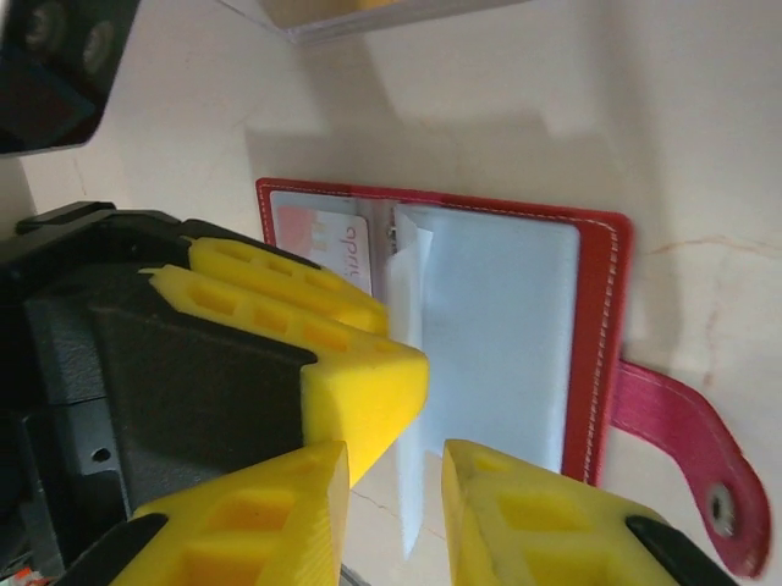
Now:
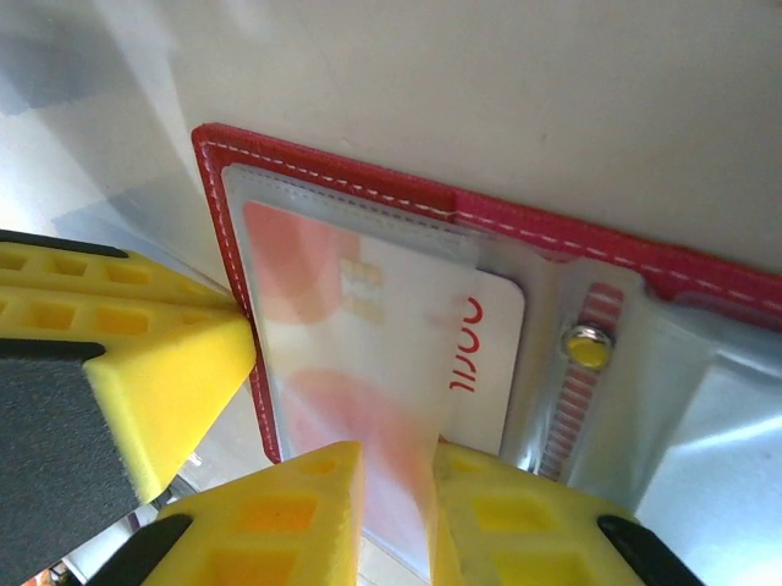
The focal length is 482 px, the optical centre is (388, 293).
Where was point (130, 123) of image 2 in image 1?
[244, 192]
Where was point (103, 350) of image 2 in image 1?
moved
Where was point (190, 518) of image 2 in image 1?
on the gripper
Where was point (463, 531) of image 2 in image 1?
on the gripper
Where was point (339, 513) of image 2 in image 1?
on the gripper
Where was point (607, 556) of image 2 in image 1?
on the gripper
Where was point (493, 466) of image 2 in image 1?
on the gripper
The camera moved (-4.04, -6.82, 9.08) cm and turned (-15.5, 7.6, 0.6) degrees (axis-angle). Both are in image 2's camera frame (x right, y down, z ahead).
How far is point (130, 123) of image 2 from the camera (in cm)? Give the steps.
Match in image 1: (244, 192)
Lens distortion: small
With the camera's turn undone = (244, 192) rotated by (15.5, -7.6, -0.6) degrees = (149, 36)
Parallax in y = 36 - 123 = -87 px
Pixels from centre = 36 - 293 = -257 px
Depth = (focal length * move down - pixels from centre * move ahead) / parallax = (482 * (-6.82) - (-257) * 9.08) / (-87) = (-3287.24 - (-2333.56)) / (-87) = -953.68 / (-87) = 11.0 cm
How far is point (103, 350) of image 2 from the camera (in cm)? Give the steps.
Match in image 1: it moved, so can't triangulate
Estimated depth ~ 8.7 cm
